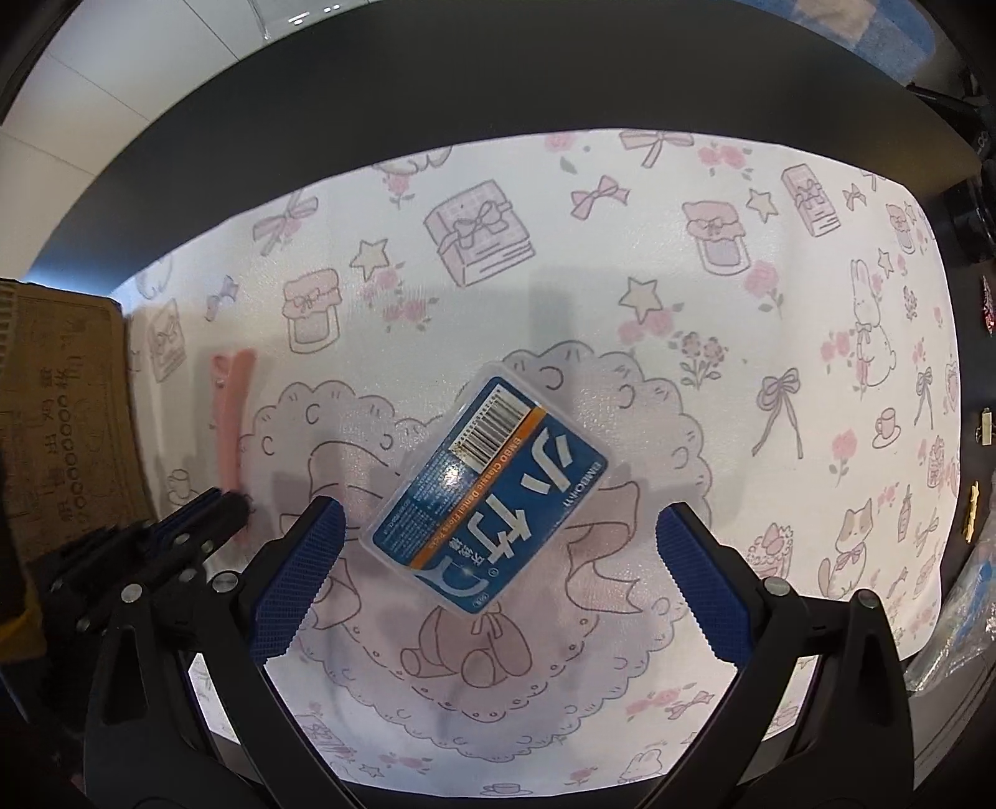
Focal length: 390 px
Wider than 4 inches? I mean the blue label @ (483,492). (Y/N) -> N.
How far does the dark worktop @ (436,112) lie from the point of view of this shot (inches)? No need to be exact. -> 6 inches.
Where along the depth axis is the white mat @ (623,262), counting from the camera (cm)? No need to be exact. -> 14 centimeters.
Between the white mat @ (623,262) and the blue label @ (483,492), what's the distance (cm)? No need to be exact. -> 11 centimeters.
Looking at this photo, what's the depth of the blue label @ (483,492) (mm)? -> 147 millimeters.
